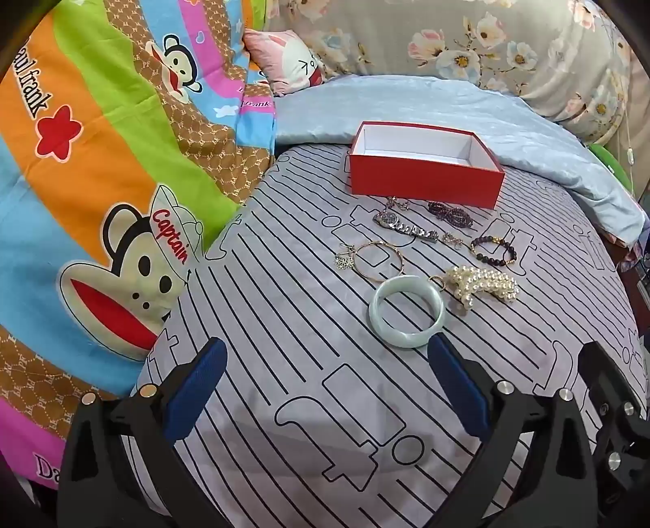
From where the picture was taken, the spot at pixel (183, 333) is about 232 mm away.
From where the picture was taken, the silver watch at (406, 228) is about 304 mm away.
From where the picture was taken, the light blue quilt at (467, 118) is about 533 mm away.
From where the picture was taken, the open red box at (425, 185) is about 323 mm away.
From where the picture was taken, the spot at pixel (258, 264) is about 288 mm away.
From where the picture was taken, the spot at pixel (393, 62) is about 866 mm away.
